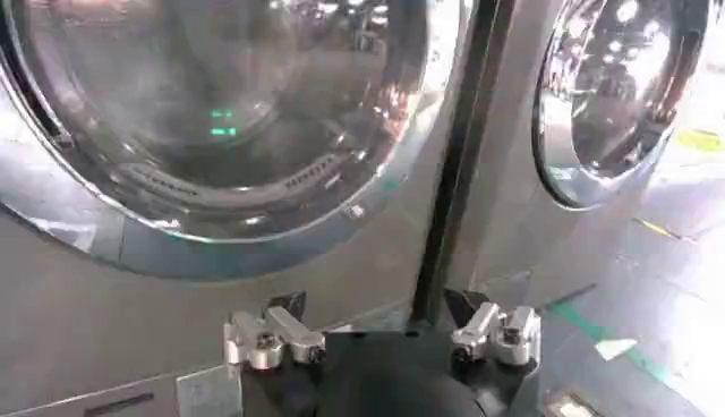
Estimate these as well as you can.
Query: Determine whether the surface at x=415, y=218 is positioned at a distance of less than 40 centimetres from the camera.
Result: No
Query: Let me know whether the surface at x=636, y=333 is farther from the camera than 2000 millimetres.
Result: No
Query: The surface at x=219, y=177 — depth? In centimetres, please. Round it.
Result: 50 centimetres
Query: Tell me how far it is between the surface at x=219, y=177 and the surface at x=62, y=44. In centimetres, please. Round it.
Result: 21 centimetres
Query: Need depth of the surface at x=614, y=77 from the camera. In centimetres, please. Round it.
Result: 72 centimetres
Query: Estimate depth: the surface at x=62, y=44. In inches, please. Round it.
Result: 14 inches
